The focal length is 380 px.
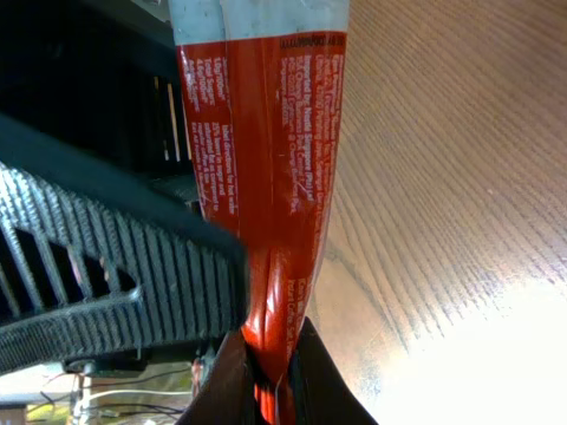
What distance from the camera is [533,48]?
18.7cm

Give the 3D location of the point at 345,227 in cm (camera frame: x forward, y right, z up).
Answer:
(28.6, 4.5, -1.1)

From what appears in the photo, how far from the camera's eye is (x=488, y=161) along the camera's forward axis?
198 millimetres

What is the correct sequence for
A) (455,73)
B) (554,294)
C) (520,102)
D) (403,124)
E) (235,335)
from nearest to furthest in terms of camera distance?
(235,335), (554,294), (520,102), (455,73), (403,124)

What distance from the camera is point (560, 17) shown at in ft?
0.58

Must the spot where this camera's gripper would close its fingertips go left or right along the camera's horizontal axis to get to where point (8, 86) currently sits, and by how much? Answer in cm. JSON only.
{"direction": "left", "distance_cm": 6.4}

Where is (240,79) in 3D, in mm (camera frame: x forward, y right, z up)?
(59, -7, 21)

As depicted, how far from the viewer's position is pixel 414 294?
0.23m

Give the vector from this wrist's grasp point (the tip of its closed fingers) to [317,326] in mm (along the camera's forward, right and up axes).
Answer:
(204, 31, -54)

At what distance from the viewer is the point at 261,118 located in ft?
0.20

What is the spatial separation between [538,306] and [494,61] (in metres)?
0.12

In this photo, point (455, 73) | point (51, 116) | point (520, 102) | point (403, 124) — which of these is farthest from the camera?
point (403, 124)

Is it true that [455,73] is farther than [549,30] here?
Yes

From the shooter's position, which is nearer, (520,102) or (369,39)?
(520,102)

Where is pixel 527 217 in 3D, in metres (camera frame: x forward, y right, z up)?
(0.179, 0.111, -0.002)

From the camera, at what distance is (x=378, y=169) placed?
0.26 meters

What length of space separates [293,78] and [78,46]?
7.8 cm

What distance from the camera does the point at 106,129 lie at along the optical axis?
11.3 cm

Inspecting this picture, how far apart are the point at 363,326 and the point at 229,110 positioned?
22.7 cm

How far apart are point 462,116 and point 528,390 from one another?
0.14 metres

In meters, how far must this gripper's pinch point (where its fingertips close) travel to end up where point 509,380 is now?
0.14

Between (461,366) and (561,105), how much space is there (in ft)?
0.43

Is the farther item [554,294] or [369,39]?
[369,39]

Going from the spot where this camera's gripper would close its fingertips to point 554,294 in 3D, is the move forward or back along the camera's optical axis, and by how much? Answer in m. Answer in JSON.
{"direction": "forward", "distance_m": 0.072}

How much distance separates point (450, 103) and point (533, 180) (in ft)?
0.22

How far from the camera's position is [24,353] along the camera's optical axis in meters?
0.06

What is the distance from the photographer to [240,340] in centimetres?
7.9
